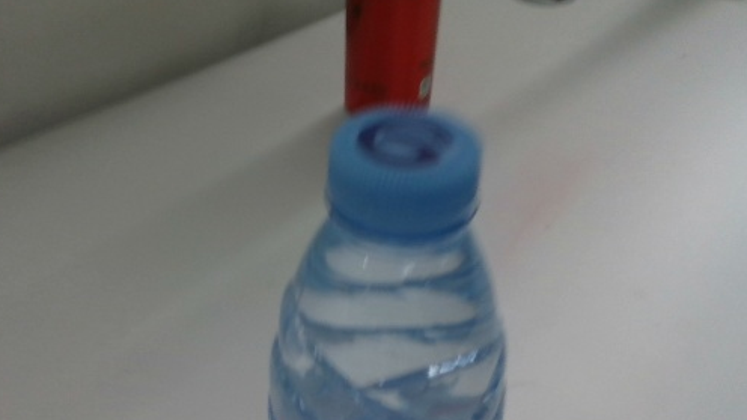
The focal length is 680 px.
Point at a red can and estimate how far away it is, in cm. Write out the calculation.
Position in the image: (390, 6)
Endpoints: (347, 46), (434, 48)
Size in the image = √((434 - 347)² + (48 - 46)²) = 87 px
Actual size ≈ 5.0 cm
Distance from the camera = focal length · actual size / size in the image = 680 · 5.0 / 87 = 39.1 cm
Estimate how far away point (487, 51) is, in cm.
46.9
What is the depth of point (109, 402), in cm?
27.3
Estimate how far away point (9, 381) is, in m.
0.284
